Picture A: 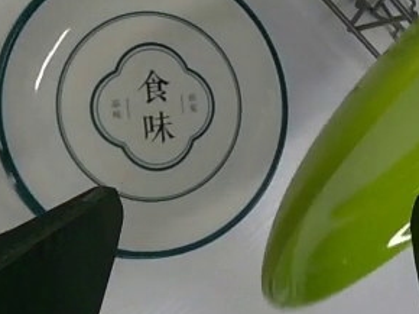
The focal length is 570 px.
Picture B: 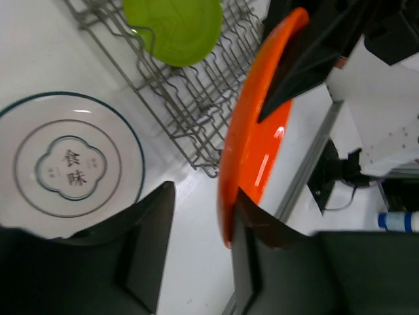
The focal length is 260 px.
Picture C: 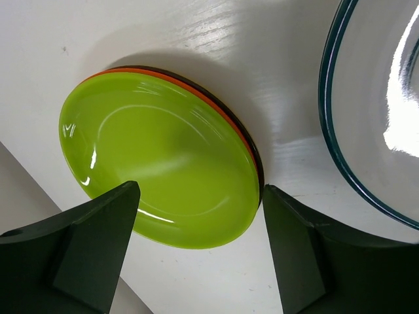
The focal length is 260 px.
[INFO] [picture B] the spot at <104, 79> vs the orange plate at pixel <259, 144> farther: spot at <104, 79>
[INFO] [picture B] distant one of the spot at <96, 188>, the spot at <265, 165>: spot at <96, 188>
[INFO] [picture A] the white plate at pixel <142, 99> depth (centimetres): 35.9
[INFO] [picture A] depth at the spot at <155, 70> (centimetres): 36.1
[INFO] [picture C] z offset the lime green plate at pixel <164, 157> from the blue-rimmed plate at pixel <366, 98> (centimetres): 6.2
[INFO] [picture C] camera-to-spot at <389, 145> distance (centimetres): 13.0
